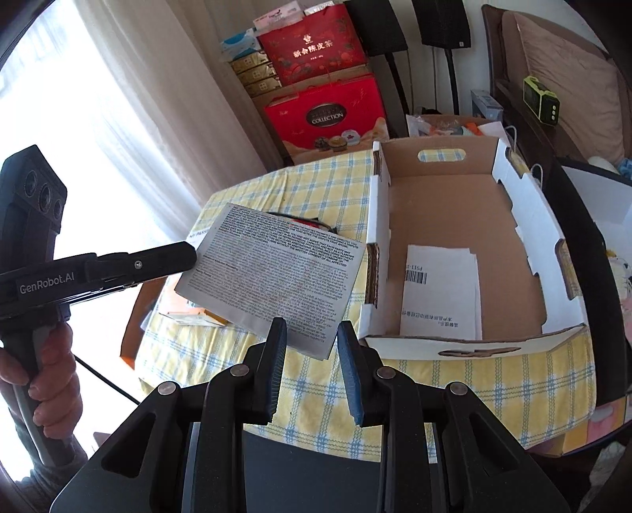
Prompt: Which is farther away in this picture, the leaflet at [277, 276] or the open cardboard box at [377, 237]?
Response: open cardboard box

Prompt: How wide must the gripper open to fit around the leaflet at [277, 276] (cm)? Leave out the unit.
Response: 7

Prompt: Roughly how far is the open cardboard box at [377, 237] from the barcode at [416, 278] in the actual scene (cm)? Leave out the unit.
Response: 6

